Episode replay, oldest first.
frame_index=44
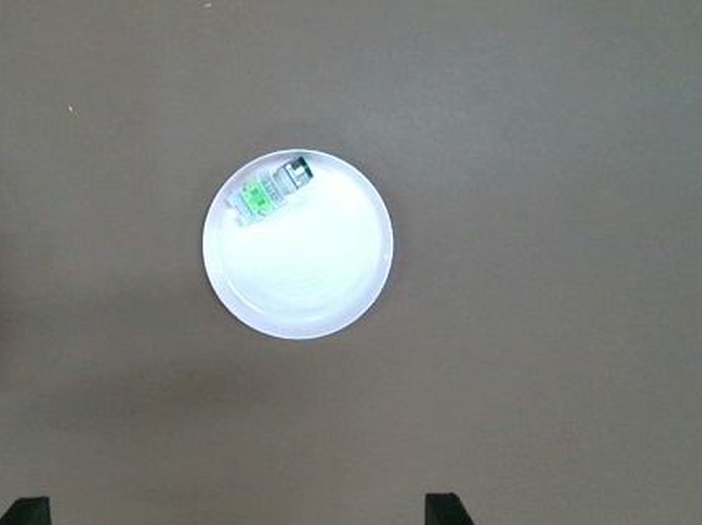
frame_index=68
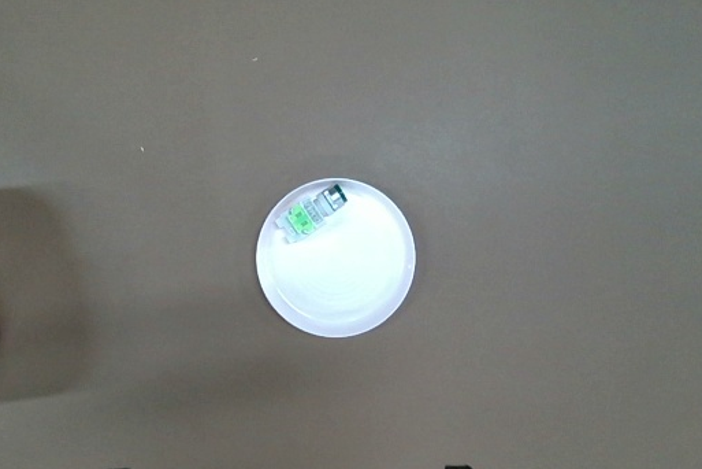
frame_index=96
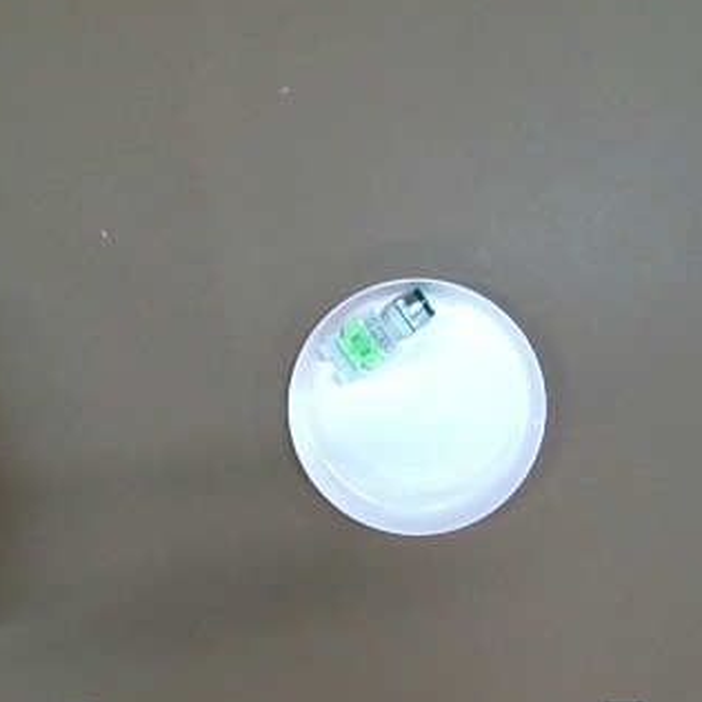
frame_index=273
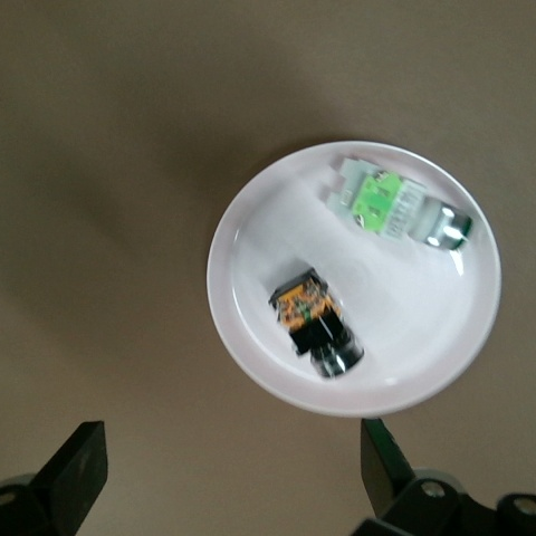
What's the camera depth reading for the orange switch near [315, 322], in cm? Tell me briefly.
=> Around 27.5 centimetres.
